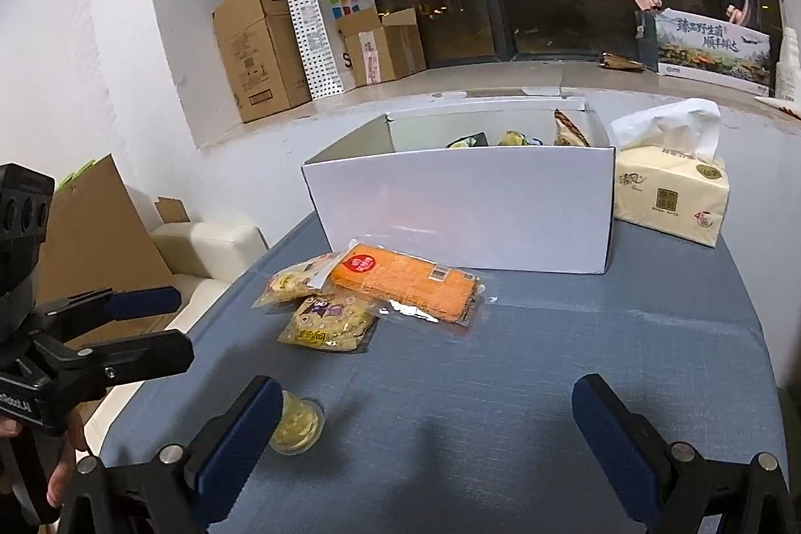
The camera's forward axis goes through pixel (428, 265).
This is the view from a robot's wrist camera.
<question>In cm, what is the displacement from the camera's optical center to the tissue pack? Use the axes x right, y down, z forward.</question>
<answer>(25.3, -8.2, 28.8)</answer>
